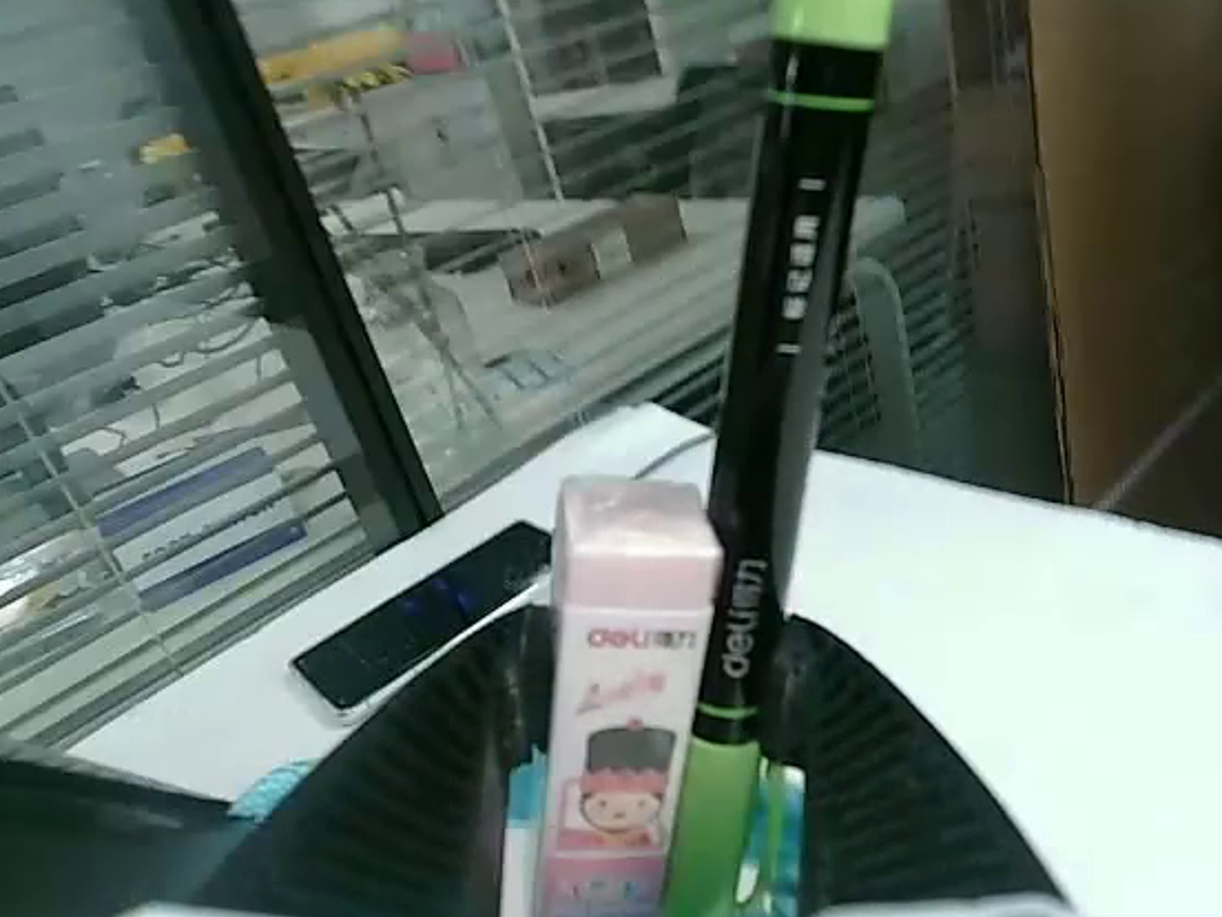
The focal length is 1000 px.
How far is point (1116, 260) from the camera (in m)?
1.237
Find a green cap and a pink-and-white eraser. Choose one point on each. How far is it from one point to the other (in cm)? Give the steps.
Green cap: at (833, 1), depth ≈ 10.2 cm
Pink-and-white eraser: at (620, 716), depth ≈ 13.0 cm
Gap in the image plane ≈ 8.2 cm
Depth gap = 13.0 − 10.2 = 2.8 cm
Distance = √(gap in the image plane² + depth gap²) = √(8.2² + 2.8²) = 8.7 cm
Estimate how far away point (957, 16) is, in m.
1.025
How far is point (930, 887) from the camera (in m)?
0.086
